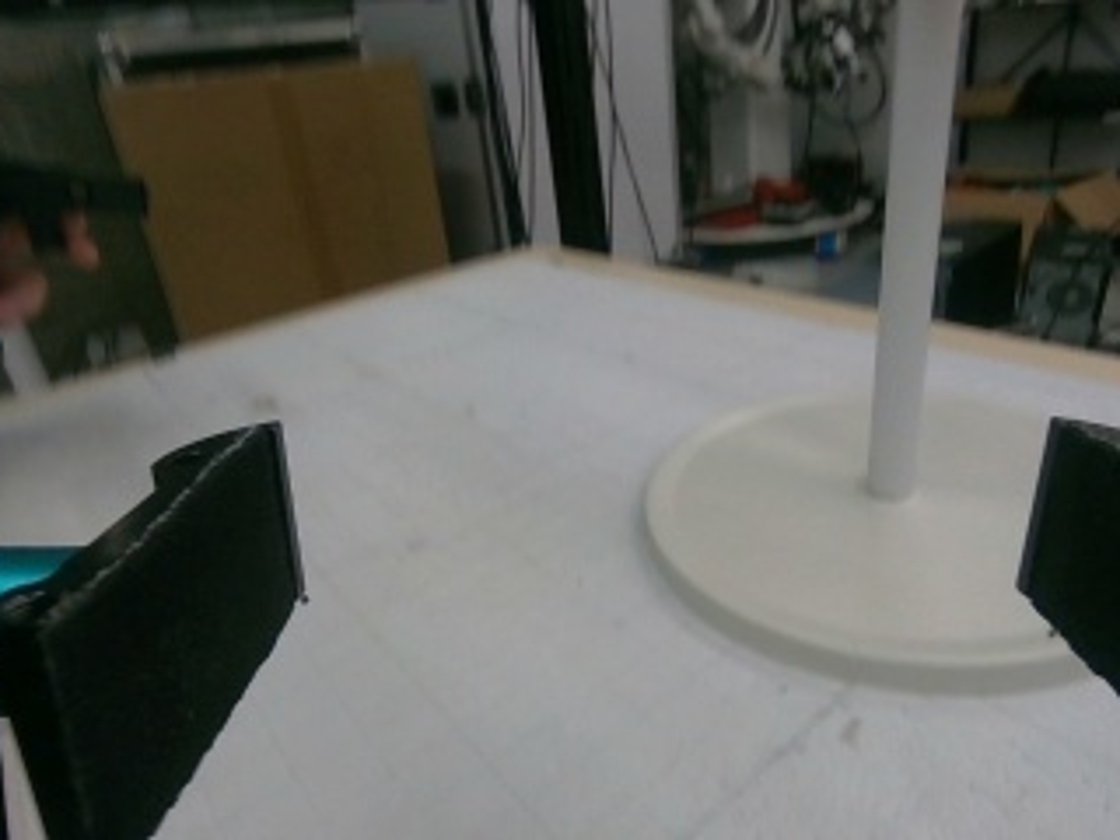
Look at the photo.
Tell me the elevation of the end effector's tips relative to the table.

Approximately 13.7cm.

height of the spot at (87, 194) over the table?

Approximately 15.5cm.

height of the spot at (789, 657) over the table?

Approximately 0.0cm.

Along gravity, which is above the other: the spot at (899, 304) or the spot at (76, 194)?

The spot at (76, 194).

